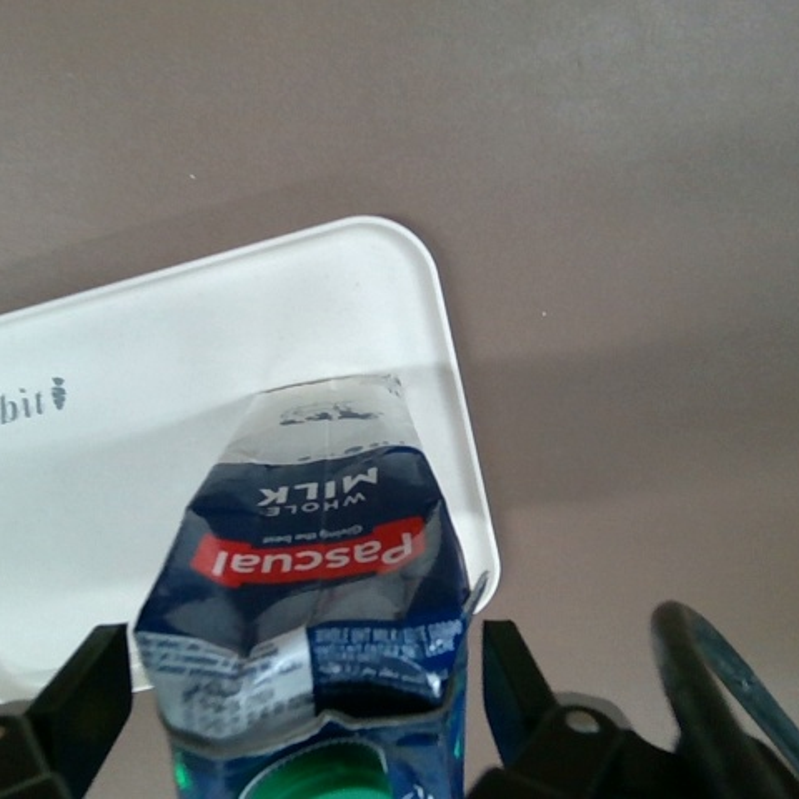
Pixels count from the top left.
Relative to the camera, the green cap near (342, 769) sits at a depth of 12 centimeters.
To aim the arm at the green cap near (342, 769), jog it 1 centimeter right and 1 centimeter down.
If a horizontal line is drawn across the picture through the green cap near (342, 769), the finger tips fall above it.
